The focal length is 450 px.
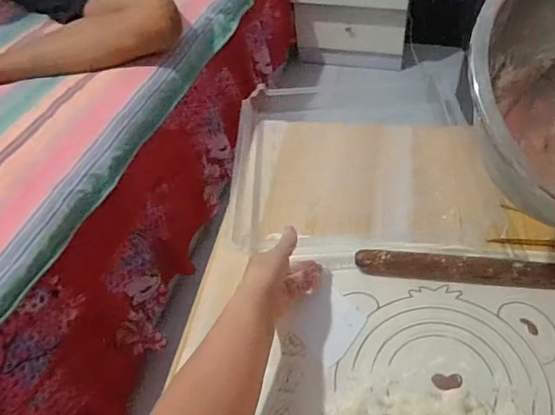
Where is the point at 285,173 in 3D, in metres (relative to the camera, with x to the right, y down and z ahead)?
(0.017, -0.052, 0.746)

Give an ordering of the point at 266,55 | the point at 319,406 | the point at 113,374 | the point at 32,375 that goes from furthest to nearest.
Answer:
the point at 266,55 > the point at 113,374 > the point at 32,375 > the point at 319,406

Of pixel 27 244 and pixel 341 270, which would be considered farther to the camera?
pixel 27 244

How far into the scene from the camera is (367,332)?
20.40 inches

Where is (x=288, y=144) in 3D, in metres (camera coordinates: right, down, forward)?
(0.025, -0.106, 0.799)

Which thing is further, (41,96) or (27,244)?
(41,96)

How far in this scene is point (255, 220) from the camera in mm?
670

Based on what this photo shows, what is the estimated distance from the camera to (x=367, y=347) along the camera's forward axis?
50.4 cm

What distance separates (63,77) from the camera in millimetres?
1068

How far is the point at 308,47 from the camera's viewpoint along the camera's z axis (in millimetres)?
1902

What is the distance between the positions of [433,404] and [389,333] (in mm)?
126

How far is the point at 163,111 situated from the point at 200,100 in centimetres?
17.0

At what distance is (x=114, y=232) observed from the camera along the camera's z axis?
95.7 cm

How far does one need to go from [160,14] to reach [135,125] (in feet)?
0.948

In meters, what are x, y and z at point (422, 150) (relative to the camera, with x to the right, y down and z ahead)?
(0.248, -0.095, 0.747)

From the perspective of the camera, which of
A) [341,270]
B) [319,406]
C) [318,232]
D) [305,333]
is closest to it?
[319,406]

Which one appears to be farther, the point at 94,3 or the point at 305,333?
the point at 94,3

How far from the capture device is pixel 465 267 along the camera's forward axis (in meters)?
0.538

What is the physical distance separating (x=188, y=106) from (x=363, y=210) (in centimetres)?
68.1

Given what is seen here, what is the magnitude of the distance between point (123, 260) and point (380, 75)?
1381mm

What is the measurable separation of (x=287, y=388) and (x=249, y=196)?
0.316 m

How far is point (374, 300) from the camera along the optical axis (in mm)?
549

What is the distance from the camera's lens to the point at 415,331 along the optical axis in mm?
507
